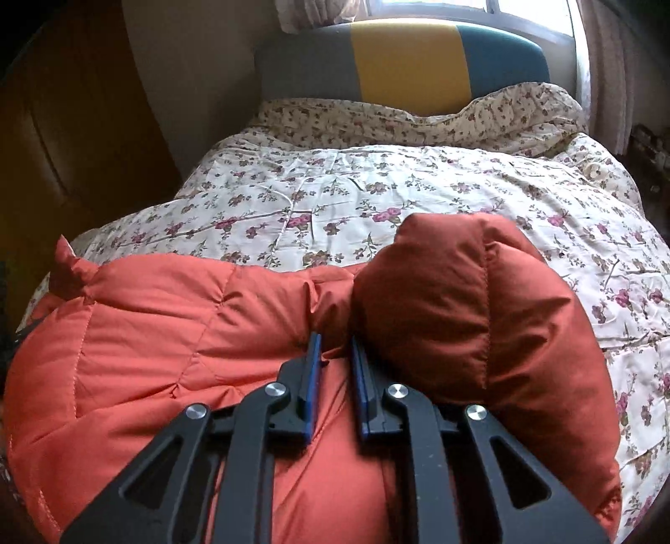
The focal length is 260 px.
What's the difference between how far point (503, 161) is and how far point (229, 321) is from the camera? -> ~31.3 cm
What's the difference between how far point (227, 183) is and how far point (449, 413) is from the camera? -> ~46.7 cm
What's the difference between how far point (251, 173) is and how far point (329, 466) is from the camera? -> ~48.8 cm
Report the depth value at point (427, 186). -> ~27.3 cm
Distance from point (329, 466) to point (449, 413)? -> ~4.0 cm
